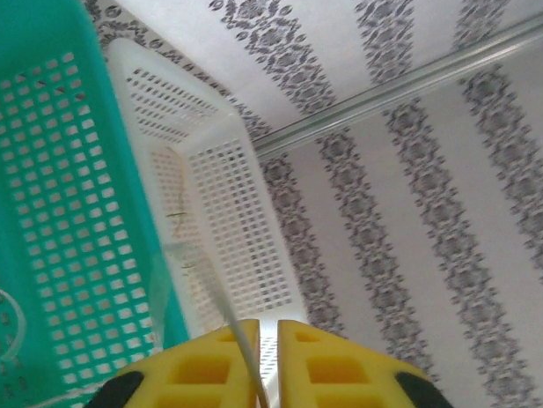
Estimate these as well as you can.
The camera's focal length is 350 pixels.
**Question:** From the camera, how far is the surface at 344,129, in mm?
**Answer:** Approx. 679 millimeters

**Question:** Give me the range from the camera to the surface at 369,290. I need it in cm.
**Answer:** Approx. 64.6 centimeters

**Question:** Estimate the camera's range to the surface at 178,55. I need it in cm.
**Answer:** Approx. 39.5 centimeters

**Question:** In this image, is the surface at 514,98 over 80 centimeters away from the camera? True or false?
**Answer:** False

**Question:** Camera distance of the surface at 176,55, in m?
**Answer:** Approx. 0.394 meters

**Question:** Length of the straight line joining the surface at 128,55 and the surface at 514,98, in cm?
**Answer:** Approx. 60.0 centimeters

